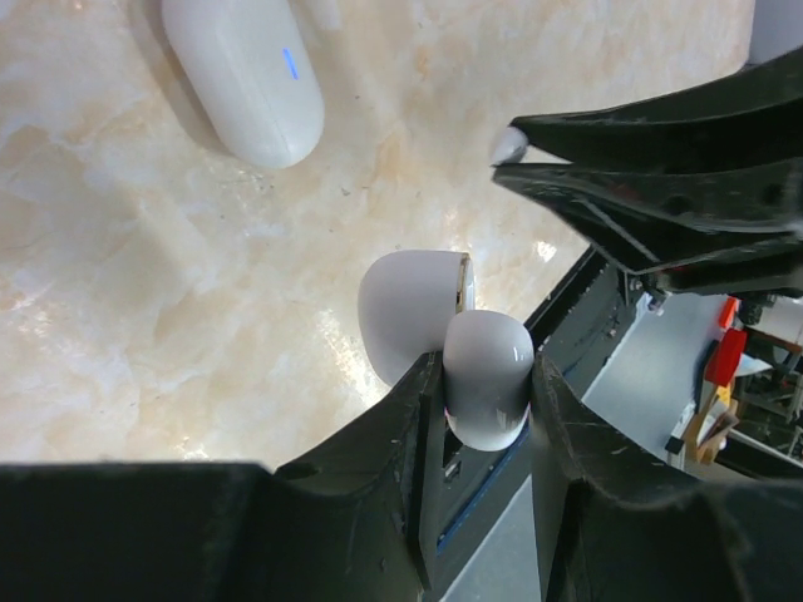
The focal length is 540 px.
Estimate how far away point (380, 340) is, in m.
0.141
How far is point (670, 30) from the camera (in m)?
0.458
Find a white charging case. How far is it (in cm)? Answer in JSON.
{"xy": [233, 36], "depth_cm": 16.2}
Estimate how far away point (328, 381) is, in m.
0.269
